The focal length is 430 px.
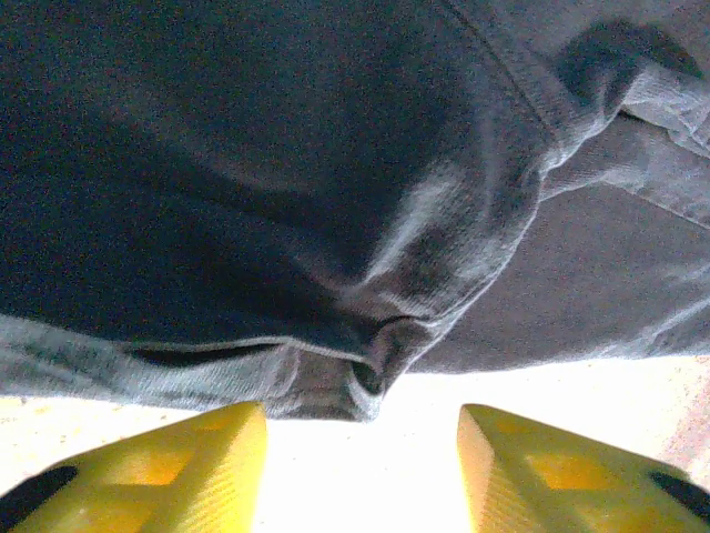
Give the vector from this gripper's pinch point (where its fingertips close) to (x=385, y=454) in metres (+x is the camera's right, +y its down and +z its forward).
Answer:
(0.013, 0.055, 0.110)

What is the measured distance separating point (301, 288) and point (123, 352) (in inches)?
1.97

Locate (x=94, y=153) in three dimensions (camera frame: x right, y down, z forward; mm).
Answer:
(-61, -26, 101)

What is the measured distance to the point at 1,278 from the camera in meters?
0.095

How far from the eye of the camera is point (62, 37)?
0.090 metres

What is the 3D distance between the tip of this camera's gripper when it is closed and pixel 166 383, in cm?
5.9

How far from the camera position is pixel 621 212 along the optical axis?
0.189m

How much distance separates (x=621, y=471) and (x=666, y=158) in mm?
158

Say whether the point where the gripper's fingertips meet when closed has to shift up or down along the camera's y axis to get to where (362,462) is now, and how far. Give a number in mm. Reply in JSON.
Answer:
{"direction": "down", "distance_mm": 57}

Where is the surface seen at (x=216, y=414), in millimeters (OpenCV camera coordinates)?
(-26, 28, 82)

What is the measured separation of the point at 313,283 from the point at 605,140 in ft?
0.388

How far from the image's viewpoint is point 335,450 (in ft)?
0.615

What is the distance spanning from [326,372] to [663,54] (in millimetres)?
162

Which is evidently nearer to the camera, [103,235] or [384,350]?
[103,235]

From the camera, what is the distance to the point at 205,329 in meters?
0.114

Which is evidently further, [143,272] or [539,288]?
[539,288]

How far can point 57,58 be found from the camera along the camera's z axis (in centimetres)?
9.1

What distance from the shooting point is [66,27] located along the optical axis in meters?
0.089

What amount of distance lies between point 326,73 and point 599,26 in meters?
0.092

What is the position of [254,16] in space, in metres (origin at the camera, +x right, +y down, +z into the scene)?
(-0.024, -0.059, 0.101)

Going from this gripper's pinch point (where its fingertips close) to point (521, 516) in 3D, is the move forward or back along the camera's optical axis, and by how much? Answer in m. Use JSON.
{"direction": "back", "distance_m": 0.034}

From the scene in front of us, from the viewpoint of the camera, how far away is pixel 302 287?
12.9 cm

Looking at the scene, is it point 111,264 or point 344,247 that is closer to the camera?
point 111,264

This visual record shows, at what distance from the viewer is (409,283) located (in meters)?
0.135

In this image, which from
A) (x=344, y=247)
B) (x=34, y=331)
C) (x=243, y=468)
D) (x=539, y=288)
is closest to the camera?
(x=243, y=468)

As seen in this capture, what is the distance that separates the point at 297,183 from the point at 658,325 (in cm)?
21.1

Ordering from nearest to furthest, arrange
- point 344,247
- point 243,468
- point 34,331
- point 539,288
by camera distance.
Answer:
point 243,468, point 34,331, point 344,247, point 539,288
